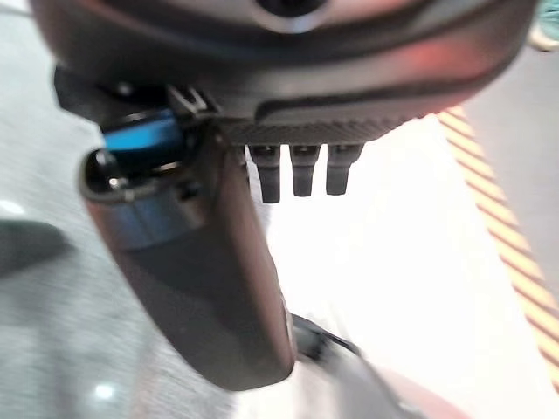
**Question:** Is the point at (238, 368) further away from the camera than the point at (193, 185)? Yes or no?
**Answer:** yes

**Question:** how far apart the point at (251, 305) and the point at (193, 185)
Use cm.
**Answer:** 3.7 centimeters

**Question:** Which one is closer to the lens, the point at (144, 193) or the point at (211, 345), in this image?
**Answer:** the point at (144, 193)

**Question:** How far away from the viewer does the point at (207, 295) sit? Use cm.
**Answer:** 6.3 centimeters

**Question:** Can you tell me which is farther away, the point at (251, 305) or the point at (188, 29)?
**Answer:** the point at (251, 305)

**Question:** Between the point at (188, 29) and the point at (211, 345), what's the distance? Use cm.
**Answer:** 7.2 centimeters

